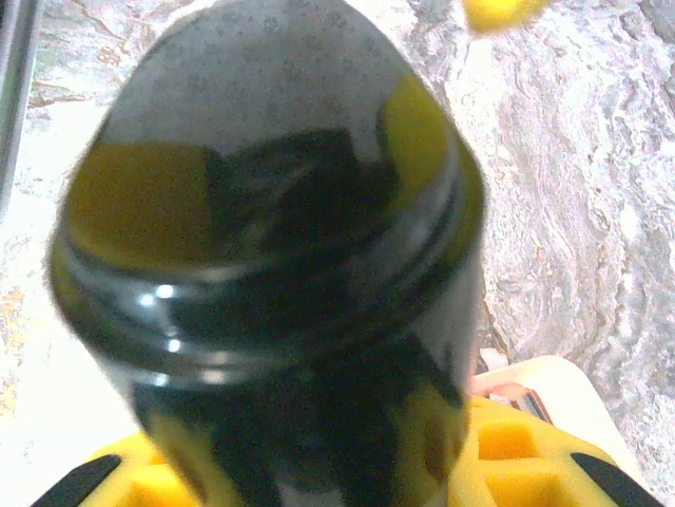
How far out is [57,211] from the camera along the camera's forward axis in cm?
26.4

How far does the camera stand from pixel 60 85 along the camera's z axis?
31.1cm

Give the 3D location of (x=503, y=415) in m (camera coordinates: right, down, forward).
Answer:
(0.029, 0.029, 0.072)

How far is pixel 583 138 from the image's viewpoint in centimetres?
36.6

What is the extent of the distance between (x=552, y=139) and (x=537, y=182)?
54 millimetres

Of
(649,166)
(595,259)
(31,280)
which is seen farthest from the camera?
(649,166)

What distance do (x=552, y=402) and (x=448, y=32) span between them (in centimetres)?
35.0

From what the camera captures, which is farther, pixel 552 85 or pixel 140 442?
pixel 552 85

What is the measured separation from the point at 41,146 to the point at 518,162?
36.2 cm

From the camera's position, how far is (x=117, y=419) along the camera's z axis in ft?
0.71

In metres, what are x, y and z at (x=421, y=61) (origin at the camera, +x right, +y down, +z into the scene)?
(0.077, -0.178, 0.381)

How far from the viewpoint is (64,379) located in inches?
8.78

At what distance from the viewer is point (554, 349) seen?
272 millimetres

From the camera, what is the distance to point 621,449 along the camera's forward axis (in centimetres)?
20.4

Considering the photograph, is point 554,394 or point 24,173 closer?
point 554,394

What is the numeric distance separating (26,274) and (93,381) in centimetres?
8.1

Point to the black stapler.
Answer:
(274, 243)

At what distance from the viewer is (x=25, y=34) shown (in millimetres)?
330
